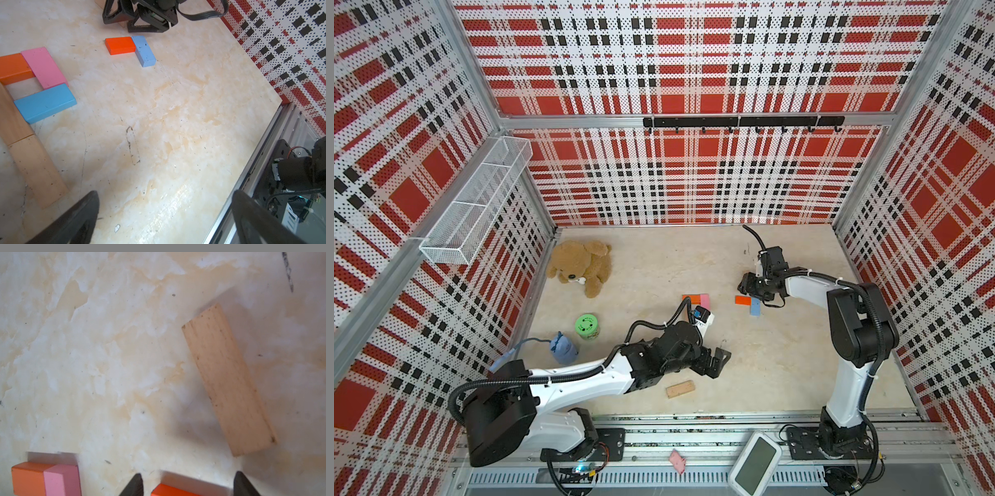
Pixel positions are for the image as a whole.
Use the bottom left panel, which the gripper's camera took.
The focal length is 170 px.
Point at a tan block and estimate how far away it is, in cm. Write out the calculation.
Pixel: (227, 381)
Edge pixels: (206, 390), (250, 372)
Apparent span = sqrt((250 - 206)^2 + (390 - 372)^2) = 48 px
True span ≈ 2.5 cm
Distance = focal length * true span / apparent span = 170 * 2.5 / 48 = 8.9 cm
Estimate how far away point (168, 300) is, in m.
0.12
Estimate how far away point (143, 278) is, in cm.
12.4
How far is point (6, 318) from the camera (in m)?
0.20
